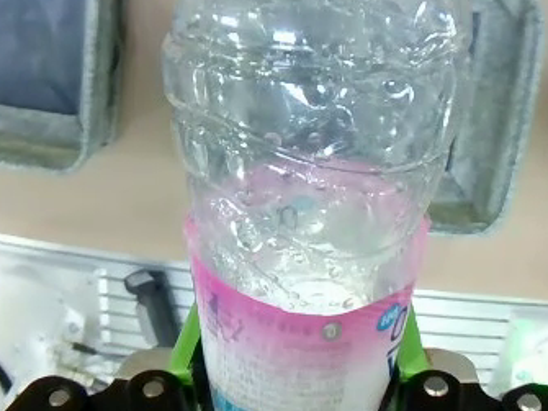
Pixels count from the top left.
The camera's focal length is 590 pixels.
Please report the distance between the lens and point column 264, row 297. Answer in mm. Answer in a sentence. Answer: The camera is 98 millimetres from point column 264, row 297.
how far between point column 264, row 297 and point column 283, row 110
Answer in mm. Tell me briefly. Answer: Roughly 31 millimetres in a straight line.
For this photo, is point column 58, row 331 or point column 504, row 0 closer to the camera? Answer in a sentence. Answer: The closer one is point column 504, row 0.
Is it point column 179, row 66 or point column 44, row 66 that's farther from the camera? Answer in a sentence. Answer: That's point column 44, row 66.
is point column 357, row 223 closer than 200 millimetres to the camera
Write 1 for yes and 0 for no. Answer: 1
